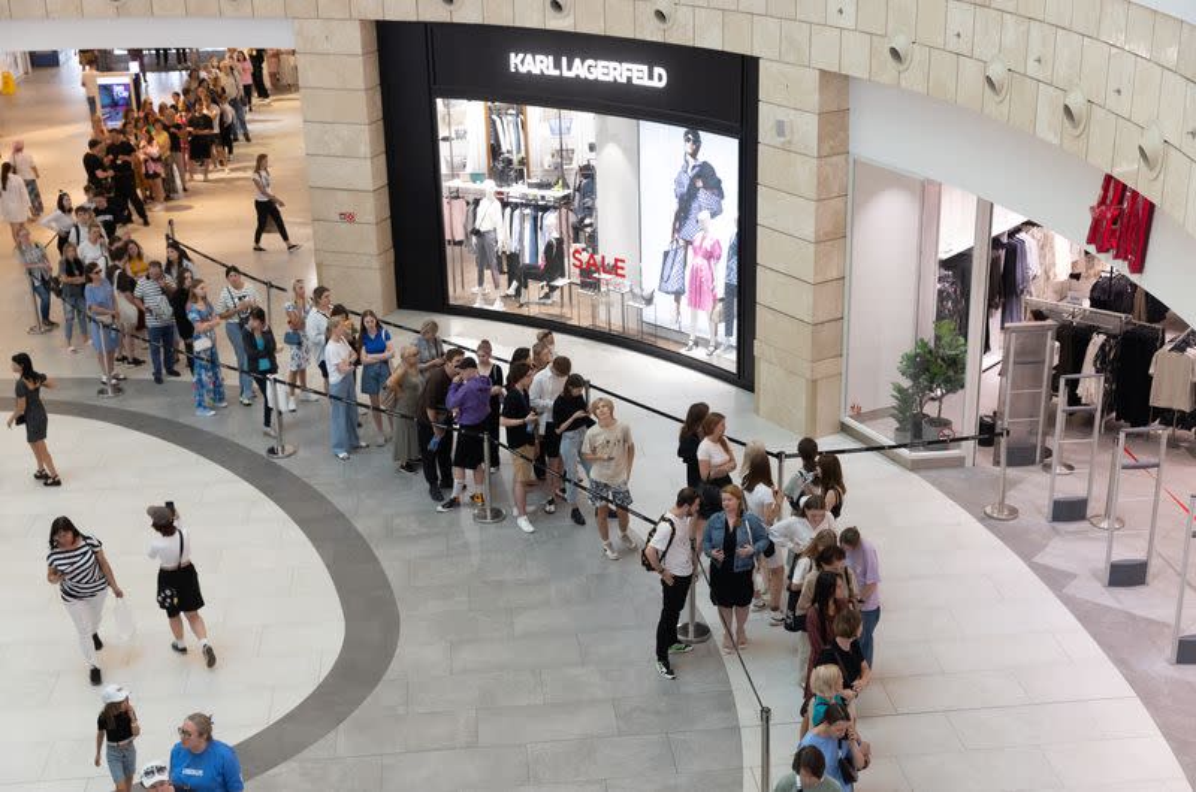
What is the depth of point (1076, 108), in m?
10.719
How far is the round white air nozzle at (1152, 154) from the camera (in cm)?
968.8
